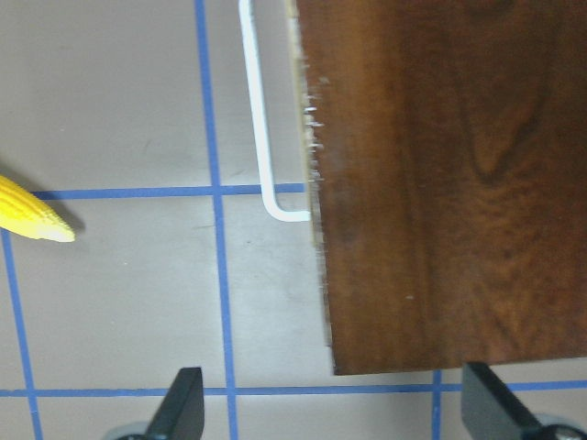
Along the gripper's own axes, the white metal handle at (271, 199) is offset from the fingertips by 41 millimetres left, 47 millimetres up and 310 millimetres forward.
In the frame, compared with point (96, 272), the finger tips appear lower.
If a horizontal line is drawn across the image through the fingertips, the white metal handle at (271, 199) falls above it.
